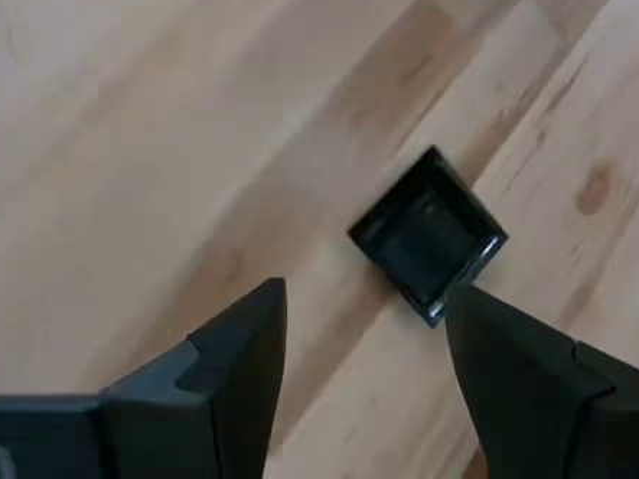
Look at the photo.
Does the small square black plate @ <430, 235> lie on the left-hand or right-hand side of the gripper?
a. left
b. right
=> b. right
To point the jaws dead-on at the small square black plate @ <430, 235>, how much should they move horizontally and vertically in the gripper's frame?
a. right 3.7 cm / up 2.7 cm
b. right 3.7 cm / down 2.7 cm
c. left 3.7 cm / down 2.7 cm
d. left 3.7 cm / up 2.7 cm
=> b. right 3.7 cm / down 2.7 cm
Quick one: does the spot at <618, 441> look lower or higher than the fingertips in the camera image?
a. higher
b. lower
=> b. lower
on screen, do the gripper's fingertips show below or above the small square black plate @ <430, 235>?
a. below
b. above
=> a. below
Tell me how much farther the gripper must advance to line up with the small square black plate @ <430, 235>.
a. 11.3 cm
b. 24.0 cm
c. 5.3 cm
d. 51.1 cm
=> a. 11.3 cm
